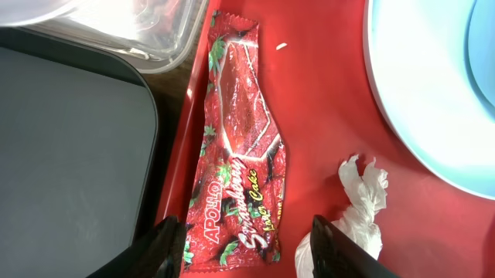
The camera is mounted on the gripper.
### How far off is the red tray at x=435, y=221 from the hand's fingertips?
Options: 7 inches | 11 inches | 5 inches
5 inches

